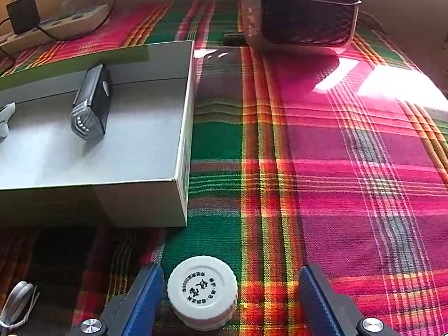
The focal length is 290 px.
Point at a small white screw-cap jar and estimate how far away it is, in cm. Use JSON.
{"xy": [202, 294], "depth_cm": 10.2}
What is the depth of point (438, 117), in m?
0.210
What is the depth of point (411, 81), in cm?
25.0
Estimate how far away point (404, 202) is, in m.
0.150
